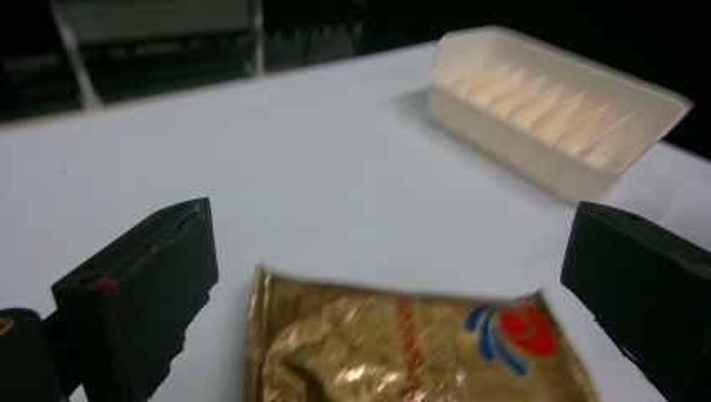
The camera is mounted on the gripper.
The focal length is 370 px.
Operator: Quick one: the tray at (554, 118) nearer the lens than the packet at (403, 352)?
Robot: No.
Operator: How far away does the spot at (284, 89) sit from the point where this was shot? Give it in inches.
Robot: 18.2 inches.
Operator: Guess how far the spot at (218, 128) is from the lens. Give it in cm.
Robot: 37.6 centimeters.
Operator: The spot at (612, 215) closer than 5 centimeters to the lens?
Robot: No.
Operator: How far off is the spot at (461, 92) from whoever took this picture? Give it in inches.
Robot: Roughly 15.8 inches from the viewpoint.
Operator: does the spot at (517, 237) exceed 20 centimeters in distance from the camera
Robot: Yes.
